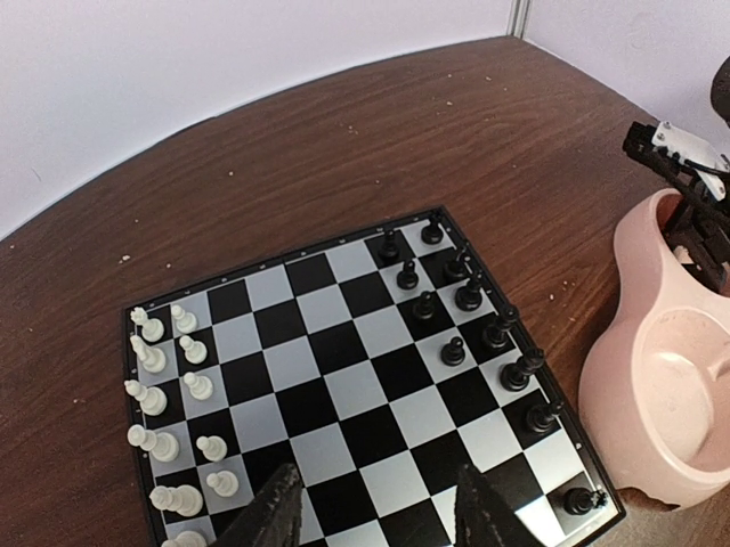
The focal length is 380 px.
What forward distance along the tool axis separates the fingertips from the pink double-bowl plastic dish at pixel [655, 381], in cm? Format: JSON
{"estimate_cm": 12.2}

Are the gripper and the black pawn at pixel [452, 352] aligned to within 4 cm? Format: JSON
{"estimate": false}

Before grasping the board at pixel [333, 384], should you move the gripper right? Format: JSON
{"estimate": false}

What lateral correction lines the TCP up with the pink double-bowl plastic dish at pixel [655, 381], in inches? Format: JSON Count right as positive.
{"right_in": 8.3}

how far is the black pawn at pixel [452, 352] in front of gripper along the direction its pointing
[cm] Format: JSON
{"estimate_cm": 13.4}

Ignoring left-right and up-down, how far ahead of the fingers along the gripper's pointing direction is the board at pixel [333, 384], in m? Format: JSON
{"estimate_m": 0.124}

